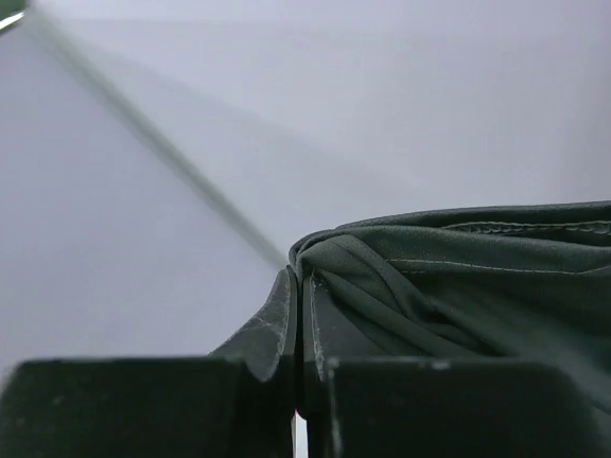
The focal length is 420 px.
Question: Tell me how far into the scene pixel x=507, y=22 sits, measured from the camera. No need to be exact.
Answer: about 46 cm

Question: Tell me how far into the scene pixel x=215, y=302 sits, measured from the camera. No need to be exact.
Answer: about 105 cm

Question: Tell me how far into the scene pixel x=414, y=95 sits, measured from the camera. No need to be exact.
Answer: about 58 cm

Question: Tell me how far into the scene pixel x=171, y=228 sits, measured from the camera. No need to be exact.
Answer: about 99 cm

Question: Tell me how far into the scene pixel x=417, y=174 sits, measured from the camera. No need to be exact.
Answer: about 69 cm

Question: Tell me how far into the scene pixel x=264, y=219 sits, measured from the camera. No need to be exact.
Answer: about 104 cm

